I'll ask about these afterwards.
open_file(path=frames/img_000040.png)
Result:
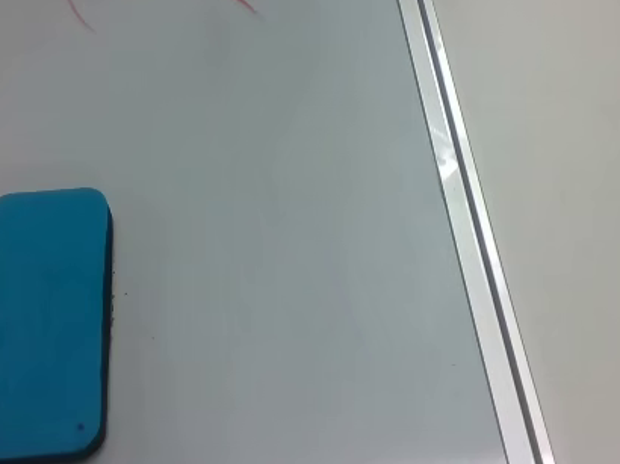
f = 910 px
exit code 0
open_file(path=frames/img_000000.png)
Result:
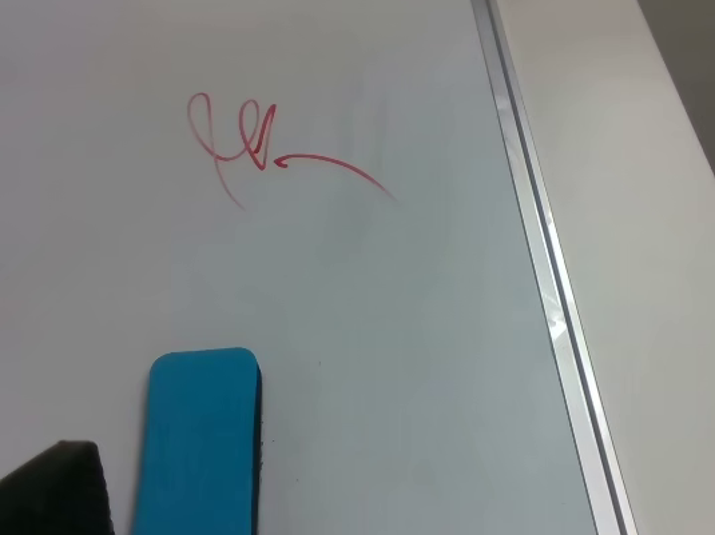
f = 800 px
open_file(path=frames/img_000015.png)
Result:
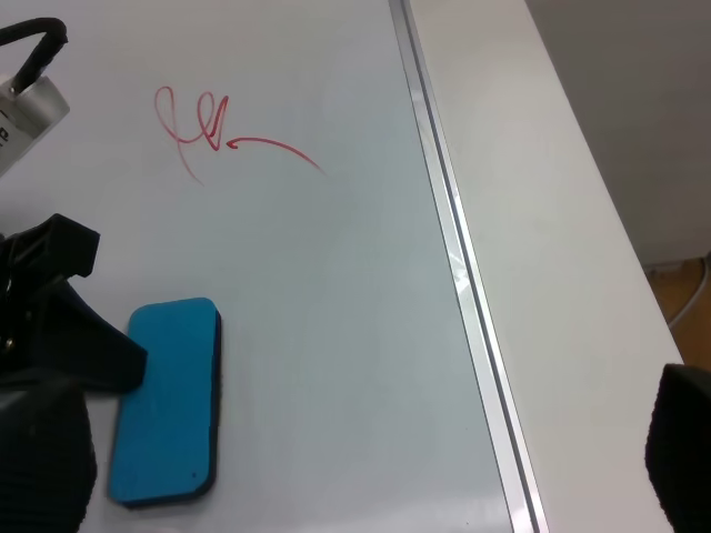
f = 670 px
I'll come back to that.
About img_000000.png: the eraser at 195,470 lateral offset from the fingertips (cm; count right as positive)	-11.3
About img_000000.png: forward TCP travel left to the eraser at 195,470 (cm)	23.1
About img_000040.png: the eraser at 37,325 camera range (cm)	38.8
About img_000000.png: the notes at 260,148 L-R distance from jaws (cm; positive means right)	-11.0
